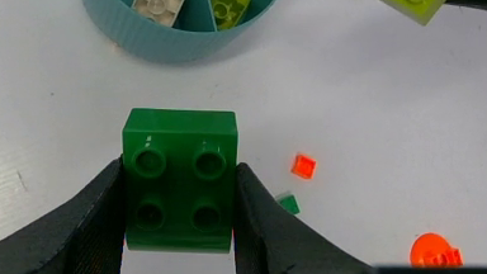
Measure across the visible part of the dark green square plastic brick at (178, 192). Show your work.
True size ≈ 4.0 cm
Opposite edges: (177, 250), (180, 111)
Size in pixels = √((180 - 177)² + (250 - 111)²) = 139 px
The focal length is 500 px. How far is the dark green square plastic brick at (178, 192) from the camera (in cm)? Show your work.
Distance from the camera = focal length · true size / size in pixels = 500 · 4.0 / 139 = 14.4 cm
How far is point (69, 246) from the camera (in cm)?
8.3
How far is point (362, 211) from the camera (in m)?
0.435
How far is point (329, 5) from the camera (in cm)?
46.6
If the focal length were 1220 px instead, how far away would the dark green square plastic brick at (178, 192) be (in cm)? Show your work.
Distance from the camera = focal length · true size / size in pixels = 1220 · 4.0 / 139 = 35.1 cm
